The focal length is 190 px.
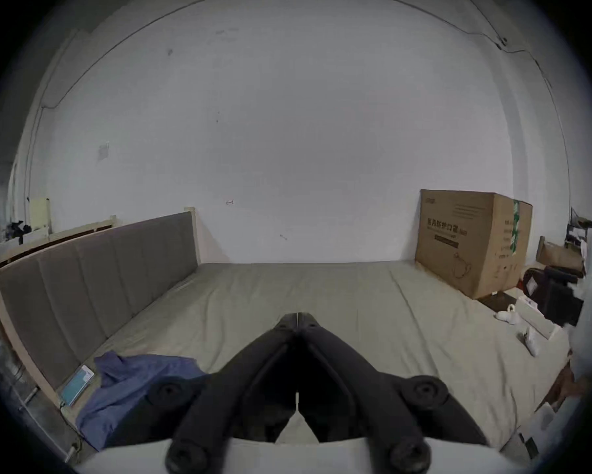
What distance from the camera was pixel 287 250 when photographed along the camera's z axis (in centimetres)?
115.8

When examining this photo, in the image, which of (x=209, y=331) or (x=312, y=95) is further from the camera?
(x=312, y=95)

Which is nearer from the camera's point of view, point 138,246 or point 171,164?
point 138,246

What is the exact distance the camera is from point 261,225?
1.128 metres

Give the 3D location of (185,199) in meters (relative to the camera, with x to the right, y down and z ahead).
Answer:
(-0.738, -0.253, 1.099)

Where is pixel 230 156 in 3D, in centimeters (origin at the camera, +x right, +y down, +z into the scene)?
(-40.3, -49.1, 103.7)

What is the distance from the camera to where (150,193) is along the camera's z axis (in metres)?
1.092

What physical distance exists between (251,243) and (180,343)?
76.6 centimetres

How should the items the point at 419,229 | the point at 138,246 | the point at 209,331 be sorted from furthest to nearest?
the point at 419,229, the point at 138,246, the point at 209,331

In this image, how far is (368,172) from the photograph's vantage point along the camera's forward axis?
1036 mm

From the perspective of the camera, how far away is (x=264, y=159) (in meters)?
1.038

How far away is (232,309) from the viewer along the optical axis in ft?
2.163

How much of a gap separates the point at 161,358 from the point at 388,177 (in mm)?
1374

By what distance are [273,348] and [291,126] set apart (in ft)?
3.792

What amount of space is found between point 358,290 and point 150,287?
0.943 m

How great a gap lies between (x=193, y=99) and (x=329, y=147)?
100.2cm

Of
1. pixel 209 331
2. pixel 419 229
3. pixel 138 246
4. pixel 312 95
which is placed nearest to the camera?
pixel 209 331

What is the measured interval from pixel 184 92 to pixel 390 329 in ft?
5.868

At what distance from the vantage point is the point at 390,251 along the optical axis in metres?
1.142

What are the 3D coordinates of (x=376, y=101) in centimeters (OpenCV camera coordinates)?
(51.0, -86.5, 91.8)

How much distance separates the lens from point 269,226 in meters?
1.127

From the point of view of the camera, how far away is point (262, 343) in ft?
0.254
